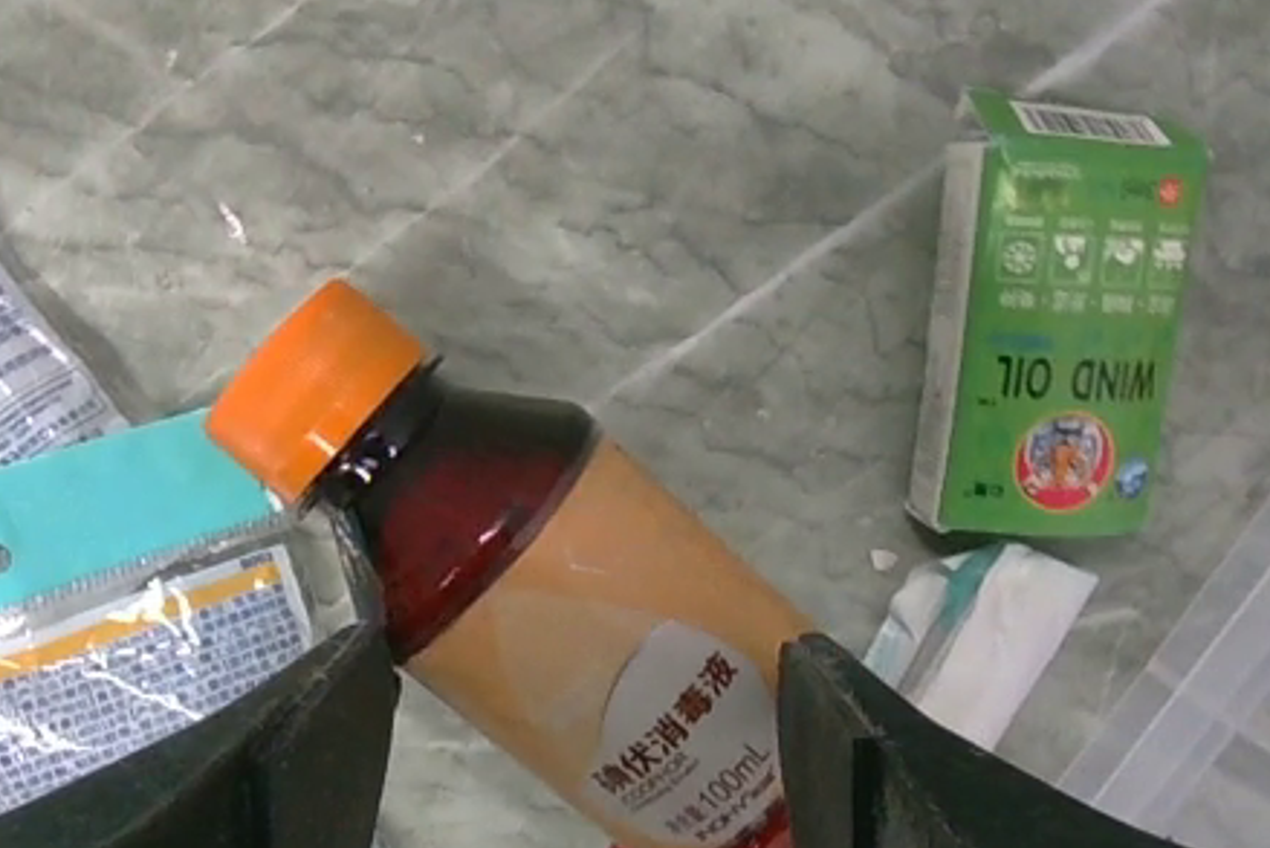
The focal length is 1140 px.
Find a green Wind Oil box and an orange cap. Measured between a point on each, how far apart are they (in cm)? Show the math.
Green Wind Oil box: pixel (1071, 209), depth: about 15.8 cm
Orange cap: pixel (331, 363), depth: about 14.0 cm
Gap across the image: about 10.1 cm
Depth gap = 15.8 - 14.0 = 1.8 cm
Total distance = sqrt(gap across the image^2 + depth gap^2) = sqrt(10.1^2 + 1.8^2) = 10.3 cm
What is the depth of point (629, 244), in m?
0.176
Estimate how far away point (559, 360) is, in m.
0.179
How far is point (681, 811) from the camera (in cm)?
15.0
